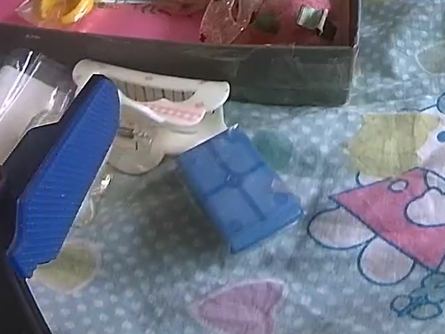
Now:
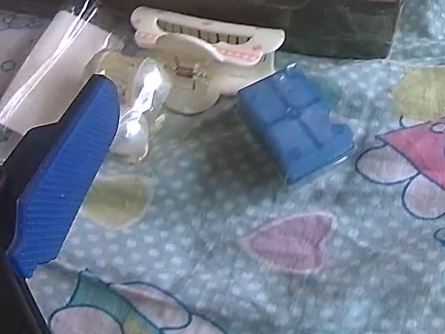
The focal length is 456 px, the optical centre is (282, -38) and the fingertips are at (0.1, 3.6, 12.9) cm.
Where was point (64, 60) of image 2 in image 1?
[8, 119]
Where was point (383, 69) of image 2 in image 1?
[339, 120]
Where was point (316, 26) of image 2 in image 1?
[265, 76]
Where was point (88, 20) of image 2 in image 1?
[31, 75]
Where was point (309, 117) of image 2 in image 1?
[252, 185]
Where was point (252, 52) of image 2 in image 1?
[194, 110]
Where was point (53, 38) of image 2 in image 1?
out of view
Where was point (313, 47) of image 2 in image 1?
[265, 96]
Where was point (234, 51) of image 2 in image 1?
[175, 109]
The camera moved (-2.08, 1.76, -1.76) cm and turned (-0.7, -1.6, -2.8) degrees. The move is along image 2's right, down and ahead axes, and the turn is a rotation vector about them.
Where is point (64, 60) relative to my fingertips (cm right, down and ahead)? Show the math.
In image 1: (8, 119)
Lens distortion: too large to triangulate
Depth ≈ 19.3 cm
Right of the camera ≈ -10.2 cm
Down from the camera ≈ 4.6 cm
Offset = (right, down, depth) − fingertips = (-10.2, 4.6, 19.3) − (0.1, 3.6, 12.9) = (-10.3, 1.0, 6.4) cm
Would closing now pinch that exact spot? no
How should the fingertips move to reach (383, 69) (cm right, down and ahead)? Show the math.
In image 1: (339, 120)
Lens distortion: too large to triangulate
Depth ≈ 20.8 cm
Right of the camera ≈ 4.8 cm
Down from the camera ≈ 5.1 cm
Offset = (right, down, depth) − fingertips = (4.8, 5.1, 20.8) − (0.1, 3.6, 12.9) = (4.7, 1.5, 7.9) cm
Would closing now pinch that exact spot? no
